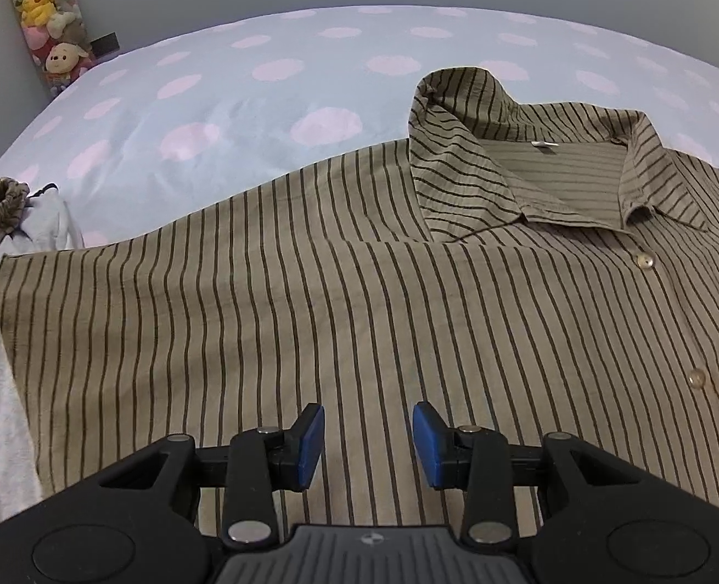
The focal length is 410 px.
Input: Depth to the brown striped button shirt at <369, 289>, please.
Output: Roughly 8.9 inches.
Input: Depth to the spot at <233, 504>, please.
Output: Roughly 2.4 inches.
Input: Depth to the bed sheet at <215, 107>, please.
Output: Roughly 15.3 inches.
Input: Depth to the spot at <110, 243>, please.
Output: Roughly 10.9 inches.
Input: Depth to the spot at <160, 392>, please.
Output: Roughly 7.6 inches.
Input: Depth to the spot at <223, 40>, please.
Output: Roughly 21.9 inches.
